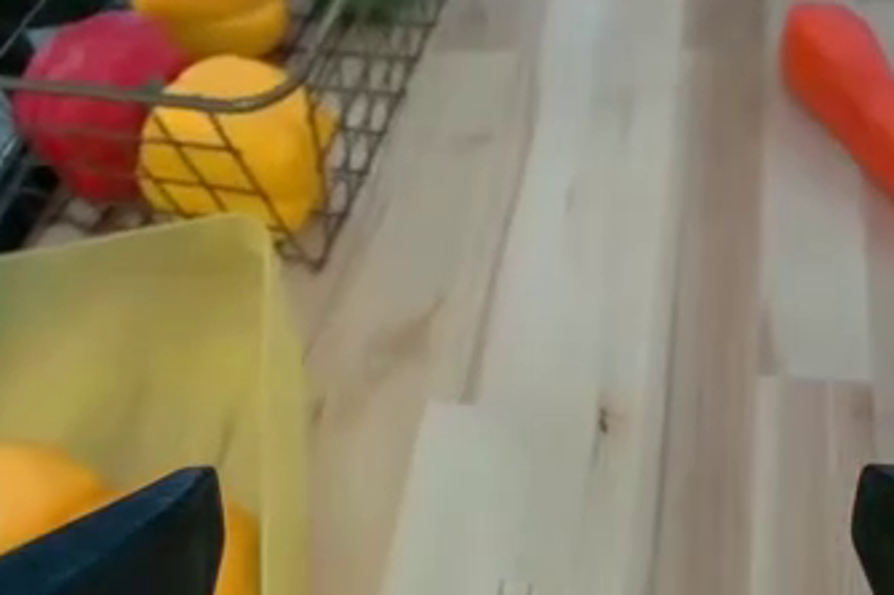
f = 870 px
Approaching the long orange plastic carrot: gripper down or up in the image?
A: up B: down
A
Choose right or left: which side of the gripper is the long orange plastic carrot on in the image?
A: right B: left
A
